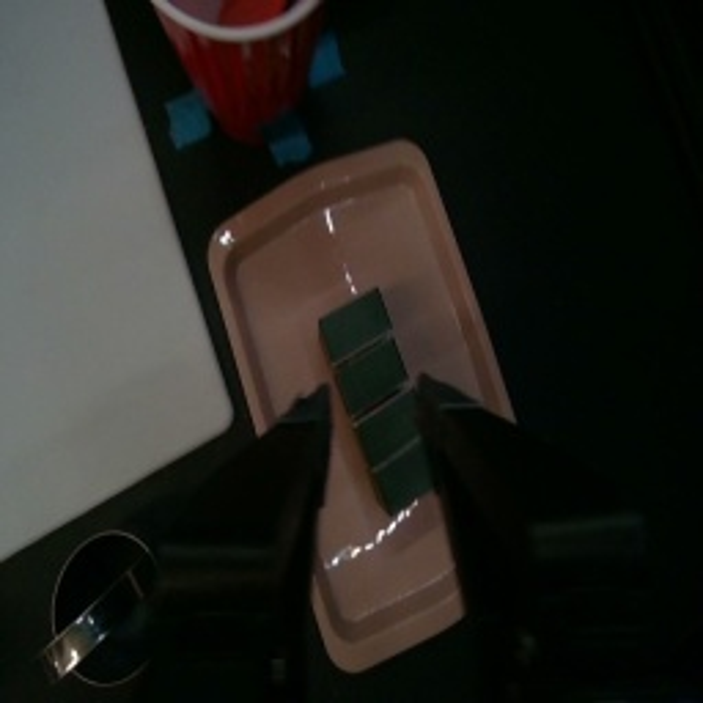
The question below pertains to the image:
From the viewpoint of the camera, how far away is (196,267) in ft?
0.87

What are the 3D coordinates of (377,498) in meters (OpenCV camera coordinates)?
(0.014, 0.067, 0.264)

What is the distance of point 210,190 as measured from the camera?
0.879 feet

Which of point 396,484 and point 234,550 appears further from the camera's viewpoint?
point 396,484

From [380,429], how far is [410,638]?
0.10m

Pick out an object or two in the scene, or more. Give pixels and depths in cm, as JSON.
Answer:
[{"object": "pink tray", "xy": [289, 262], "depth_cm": 27.2}, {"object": "sushi roll", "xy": [374, 402], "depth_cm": 25.9}]

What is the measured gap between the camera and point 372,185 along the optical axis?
0.926 ft

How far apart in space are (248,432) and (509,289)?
186mm

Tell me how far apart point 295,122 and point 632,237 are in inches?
9.64

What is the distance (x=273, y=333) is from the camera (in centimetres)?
26.7

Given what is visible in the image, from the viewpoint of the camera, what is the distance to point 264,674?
0.07 m

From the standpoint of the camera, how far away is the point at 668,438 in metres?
0.30

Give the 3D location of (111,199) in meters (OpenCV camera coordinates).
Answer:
(-0.148, -0.070, 0.259)

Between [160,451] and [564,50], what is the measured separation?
0.34m

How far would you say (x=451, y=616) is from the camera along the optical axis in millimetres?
268

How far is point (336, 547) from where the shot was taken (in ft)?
0.87

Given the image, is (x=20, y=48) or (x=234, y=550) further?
(x=20, y=48)
